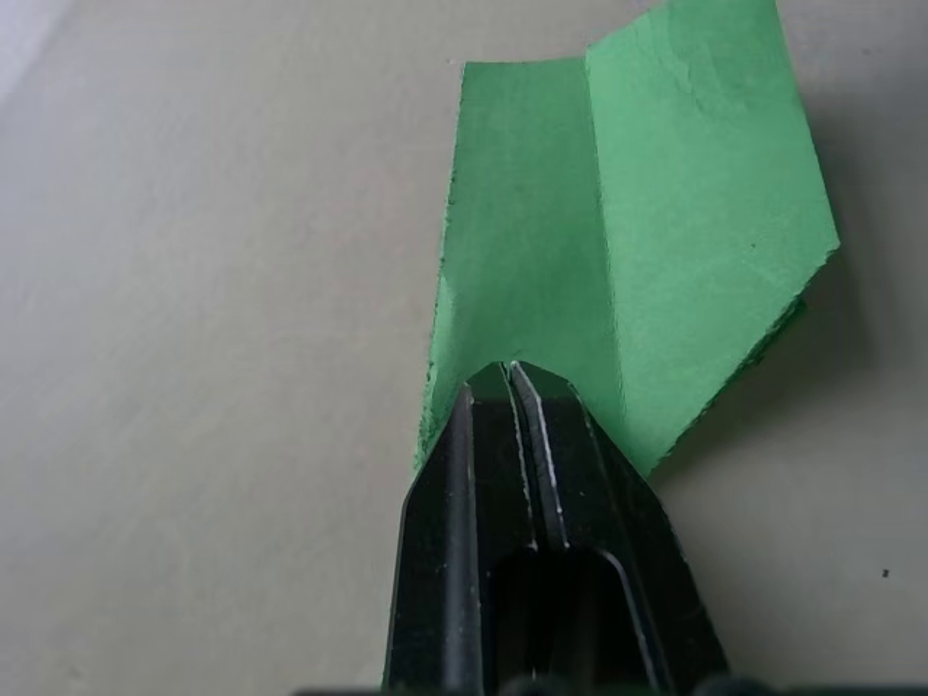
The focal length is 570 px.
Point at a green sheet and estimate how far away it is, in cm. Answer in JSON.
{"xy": [640, 225], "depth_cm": 11.3}
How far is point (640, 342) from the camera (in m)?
0.103
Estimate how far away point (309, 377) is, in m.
0.111
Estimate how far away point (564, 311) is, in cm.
10.8
